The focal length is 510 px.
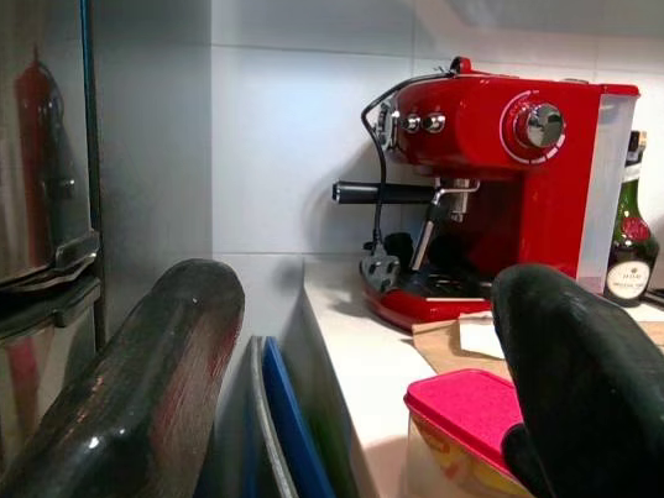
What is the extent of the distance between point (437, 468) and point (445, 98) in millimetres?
369

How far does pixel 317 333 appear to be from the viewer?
573 millimetres

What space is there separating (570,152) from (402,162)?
0.180 meters

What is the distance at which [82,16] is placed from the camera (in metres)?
0.155

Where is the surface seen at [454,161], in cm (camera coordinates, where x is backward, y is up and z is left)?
(-51.7, 9.1, -12.7)

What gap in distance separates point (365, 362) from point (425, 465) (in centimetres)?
20.3

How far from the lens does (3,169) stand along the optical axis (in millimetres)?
121

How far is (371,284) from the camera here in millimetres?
560

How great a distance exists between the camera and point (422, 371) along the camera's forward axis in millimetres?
452

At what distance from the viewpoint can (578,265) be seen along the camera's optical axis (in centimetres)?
54.6

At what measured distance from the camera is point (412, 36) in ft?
2.280

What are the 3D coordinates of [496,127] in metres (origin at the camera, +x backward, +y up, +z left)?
(-0.499, 0.122, -0.165)

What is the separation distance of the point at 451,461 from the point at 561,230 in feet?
1.204

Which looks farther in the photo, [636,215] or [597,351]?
[636,215]

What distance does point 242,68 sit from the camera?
0.662 meters

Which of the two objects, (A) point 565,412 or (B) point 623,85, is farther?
(B) point 623,85

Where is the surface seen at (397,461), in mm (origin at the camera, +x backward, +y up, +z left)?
(-317, -134, -41)

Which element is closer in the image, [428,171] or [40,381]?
[40,381]

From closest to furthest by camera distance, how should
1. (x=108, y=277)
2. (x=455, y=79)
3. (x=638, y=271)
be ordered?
(x=108, y=277)
(x=455, y=79)
(x=638, y=271)

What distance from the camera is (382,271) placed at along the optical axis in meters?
0.563

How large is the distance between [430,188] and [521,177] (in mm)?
107

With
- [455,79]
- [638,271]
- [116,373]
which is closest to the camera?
[116,373]

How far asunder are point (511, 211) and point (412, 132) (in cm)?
14.0
